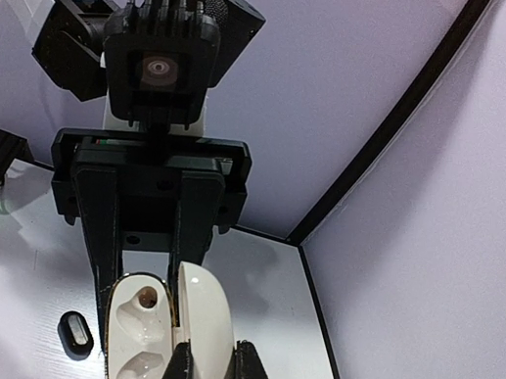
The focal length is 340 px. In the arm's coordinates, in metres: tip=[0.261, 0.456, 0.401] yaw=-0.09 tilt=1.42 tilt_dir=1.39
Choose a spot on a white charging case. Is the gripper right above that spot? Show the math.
White charging case: at (143, 333)
Going straight down, the gripper lands at: (215, 356)
Offset right in the image: about -0.021 m
Offset up in the image: about 0.008 m
Image right, in the arm's axes = (cos(yaw), sin(yaw)) = (cos(-0.09), sin(-0.09)) = (0.996, -0.090)
Image up, in the arm's axes = (-sin(yaw), cos(yaw)) = (0.090, 0.996)
Move = offset right * image right + offset up * image up = -0.021 * (0.996, -0.090) + 0.008 * (0.090, 0.996) = (-0.020, 0.010) m
Target = tip + move = (0.261, 0.456) + (-0.020, 0.010) = (0.241, 0.466) m
Distance to move = sqrt((-0.020)^2 + 0.010^2) = 0.022 m
Lined up (within 0.02 m)? 0.022 >= 0.02, so no
